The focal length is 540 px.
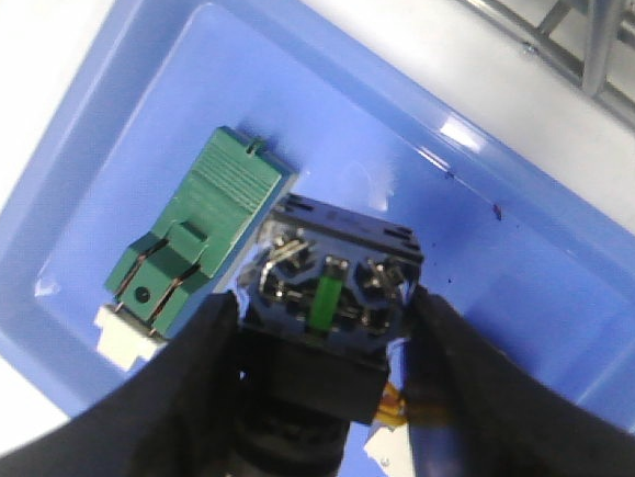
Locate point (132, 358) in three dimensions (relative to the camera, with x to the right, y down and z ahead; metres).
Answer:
(-0.096, 0.062, 0.287)

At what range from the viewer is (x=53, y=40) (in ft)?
1.028

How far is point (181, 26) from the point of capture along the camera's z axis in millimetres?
289

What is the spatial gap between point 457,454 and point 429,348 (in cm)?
2.3

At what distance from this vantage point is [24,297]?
1.086 ft

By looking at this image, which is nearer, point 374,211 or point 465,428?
point 465,428

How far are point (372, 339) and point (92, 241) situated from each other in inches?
10.01

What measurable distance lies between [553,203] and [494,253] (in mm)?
45

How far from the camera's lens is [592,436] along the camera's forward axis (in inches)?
2.72

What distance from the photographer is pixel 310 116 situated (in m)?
0.283

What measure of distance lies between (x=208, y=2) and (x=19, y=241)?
0.170 metres

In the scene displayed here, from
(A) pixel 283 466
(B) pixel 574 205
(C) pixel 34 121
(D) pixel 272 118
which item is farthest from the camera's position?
(C) pixel 34 121

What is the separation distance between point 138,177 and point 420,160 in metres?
0.160

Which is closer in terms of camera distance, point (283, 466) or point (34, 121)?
point (283, 466)

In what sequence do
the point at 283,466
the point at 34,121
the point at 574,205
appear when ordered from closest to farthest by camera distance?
the point at 283,466, the point at 574,205, the point at 34,121

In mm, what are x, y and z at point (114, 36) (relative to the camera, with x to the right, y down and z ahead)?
(-103, -103, 271)

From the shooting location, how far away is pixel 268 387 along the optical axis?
0.117 metres

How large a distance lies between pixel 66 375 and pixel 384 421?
0.253 m

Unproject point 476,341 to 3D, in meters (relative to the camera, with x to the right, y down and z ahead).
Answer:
(0.029, 0.019, 0.100)

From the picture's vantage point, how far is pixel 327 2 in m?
0.276

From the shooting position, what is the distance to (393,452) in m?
0.264

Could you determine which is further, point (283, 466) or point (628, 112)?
point (628, 112)

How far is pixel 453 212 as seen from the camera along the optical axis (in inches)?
10.77
